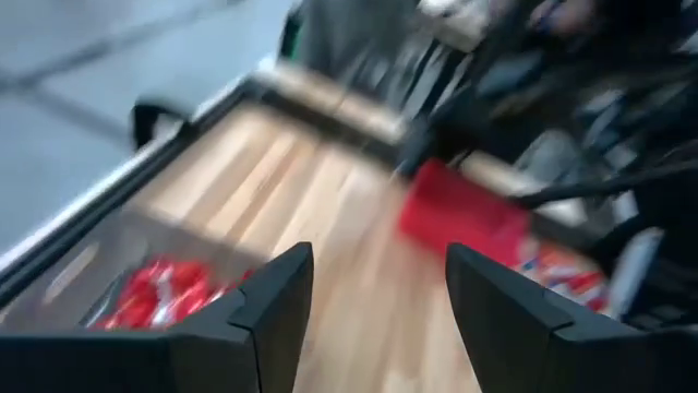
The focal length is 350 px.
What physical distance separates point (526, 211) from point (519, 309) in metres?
0.625

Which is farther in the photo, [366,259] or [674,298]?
[674,298]

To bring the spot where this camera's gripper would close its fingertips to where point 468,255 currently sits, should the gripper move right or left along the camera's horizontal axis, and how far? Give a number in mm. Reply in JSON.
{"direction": "right", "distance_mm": 21}

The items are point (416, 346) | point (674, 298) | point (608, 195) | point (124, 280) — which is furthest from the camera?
point (674, 298)

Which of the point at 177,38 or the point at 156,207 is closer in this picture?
the point at 156,207

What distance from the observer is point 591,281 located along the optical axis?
24.77 inches

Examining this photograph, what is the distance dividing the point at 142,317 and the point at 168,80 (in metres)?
2.095

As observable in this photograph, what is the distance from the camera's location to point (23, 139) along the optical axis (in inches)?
56.16

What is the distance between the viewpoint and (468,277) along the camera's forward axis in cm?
8.9

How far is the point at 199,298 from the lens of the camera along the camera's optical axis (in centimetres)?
30.8

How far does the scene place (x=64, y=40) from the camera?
196.0 cm

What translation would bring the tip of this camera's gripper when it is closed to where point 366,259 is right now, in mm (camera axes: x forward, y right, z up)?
(386, 12, -64)

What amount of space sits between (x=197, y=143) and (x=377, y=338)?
38.3cm

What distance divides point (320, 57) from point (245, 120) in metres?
1.383

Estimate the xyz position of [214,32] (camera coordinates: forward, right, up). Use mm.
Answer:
(2601, -1014, 1238)

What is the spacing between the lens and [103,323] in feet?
1.053

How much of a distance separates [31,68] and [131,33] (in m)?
0.680

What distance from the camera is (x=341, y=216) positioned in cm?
53.5

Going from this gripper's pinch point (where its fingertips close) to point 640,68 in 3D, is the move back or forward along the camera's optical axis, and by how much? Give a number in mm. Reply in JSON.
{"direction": "forward", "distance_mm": 114}

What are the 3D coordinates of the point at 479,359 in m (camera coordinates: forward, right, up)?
(0.085, 0.031, -0.039)

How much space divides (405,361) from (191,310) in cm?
24.5

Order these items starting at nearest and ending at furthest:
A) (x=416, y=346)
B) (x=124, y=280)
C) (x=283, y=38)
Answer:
(x=124, y=280), (x=416, y=346), (x=283, y=38)

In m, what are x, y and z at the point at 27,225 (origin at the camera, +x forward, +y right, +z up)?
(1.198, -1.107, -0.089)

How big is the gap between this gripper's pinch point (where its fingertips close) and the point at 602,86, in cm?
22.7

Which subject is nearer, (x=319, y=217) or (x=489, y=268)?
(x=489, y=268)

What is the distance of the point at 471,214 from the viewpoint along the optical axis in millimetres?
610

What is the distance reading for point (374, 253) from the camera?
19.95 inches
